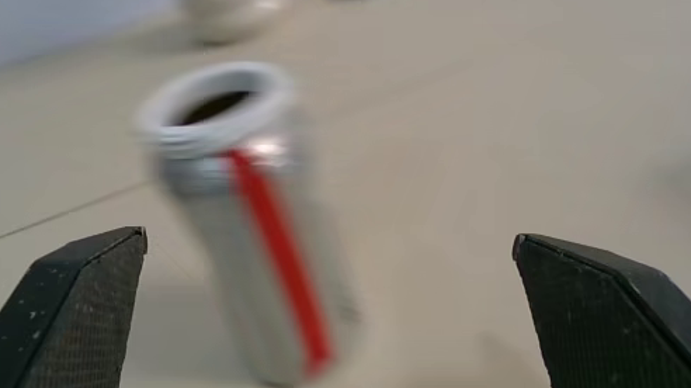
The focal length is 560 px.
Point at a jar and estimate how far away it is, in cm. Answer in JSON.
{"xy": [245, 222], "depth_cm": 15.4}
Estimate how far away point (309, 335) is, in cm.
17.5
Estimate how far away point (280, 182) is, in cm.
15.2
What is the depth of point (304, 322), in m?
0.173
